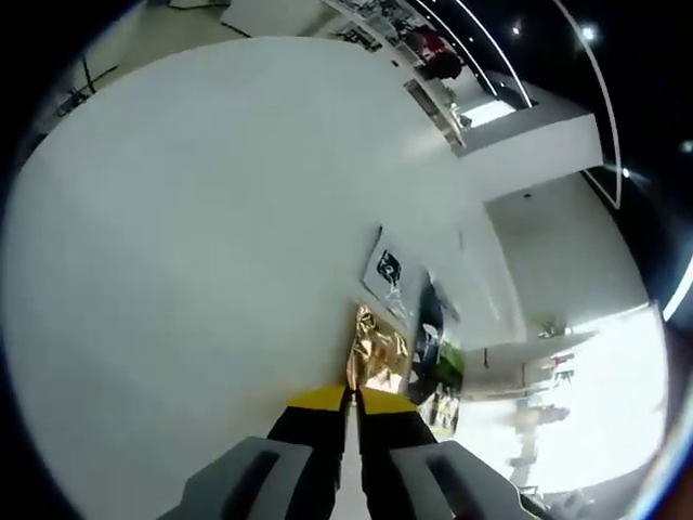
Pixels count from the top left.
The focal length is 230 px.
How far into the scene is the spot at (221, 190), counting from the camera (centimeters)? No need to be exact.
Close to 10 cm.

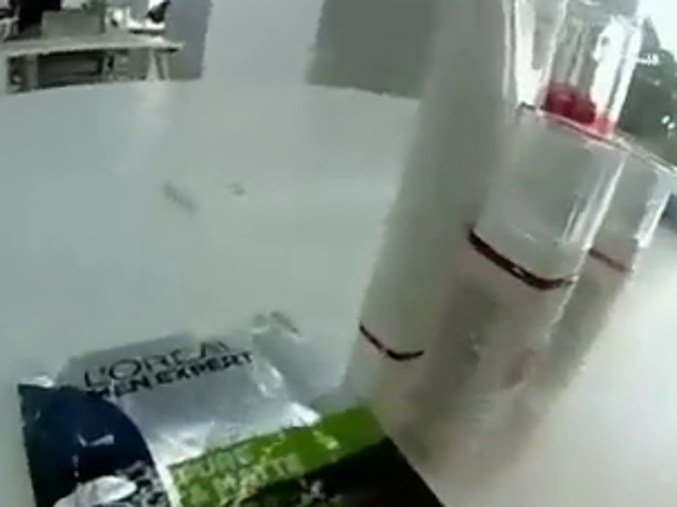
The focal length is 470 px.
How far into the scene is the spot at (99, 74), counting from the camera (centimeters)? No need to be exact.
Close to 270 cm.

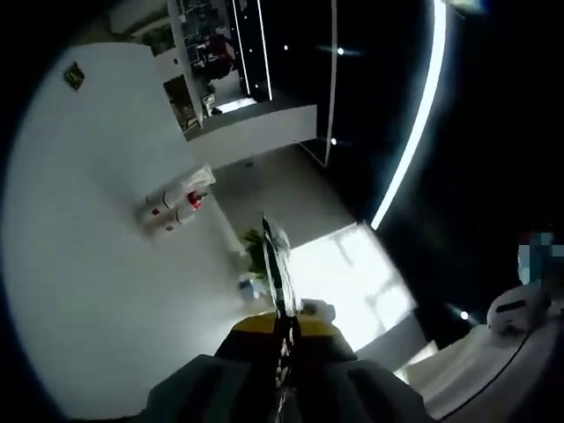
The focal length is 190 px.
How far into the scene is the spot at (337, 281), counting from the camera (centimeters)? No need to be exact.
Close to 248 cm.

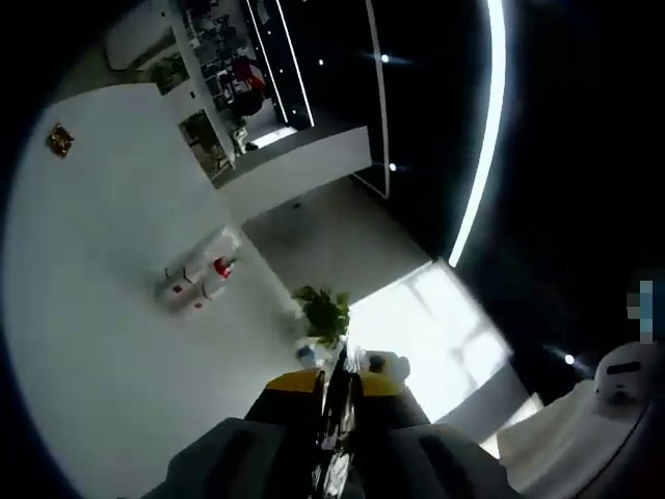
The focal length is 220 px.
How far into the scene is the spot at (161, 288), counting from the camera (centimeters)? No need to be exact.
Close to 29 cm.

